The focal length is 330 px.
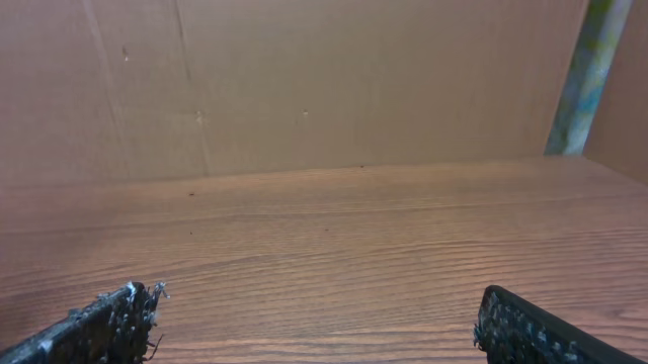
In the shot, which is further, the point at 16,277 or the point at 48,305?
the point at 16,277

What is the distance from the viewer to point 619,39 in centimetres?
56.5

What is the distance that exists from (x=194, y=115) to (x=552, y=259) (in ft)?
1.884

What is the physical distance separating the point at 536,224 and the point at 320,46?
1.384 feet

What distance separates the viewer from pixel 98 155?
607 millimetres

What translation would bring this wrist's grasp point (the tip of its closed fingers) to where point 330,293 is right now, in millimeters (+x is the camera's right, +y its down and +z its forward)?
(10, 85, 250)

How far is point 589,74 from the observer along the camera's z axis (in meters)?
0.598

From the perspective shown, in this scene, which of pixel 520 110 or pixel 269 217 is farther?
pixel 520 110

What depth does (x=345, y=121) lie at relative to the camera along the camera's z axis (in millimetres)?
605

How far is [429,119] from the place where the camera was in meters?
0.612

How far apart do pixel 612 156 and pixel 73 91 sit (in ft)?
3.127

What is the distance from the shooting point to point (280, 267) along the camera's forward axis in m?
0.385

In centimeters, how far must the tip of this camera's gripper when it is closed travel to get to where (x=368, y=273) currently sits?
28.8

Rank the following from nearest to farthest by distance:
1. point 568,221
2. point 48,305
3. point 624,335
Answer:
1. point 624,335
2. point 48,305
3. point 568,221

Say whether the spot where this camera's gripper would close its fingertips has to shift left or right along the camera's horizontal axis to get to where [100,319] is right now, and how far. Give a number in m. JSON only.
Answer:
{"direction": "left", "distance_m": 0.047}

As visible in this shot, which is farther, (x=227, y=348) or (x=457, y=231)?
(x=457, y=231)

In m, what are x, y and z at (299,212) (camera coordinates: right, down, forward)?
(-0.033, 0.049, 0.495)

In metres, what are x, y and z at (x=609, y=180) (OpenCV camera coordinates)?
(0.478, 0.001, 0.540)

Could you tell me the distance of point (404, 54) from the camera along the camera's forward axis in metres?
0.562

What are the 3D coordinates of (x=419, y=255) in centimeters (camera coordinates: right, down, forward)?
(11.8, 9.0, 39.2)

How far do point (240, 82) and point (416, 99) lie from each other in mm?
315

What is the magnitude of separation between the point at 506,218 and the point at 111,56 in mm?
664

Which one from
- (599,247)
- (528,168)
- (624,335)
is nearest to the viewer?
(624,335)

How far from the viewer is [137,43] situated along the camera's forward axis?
21.07 inches

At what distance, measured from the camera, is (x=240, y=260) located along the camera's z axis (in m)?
0.400

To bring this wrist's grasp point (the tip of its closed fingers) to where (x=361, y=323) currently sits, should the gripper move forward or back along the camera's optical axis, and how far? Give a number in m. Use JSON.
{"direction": "forward", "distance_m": 0.213}

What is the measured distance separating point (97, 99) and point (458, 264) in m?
0.625
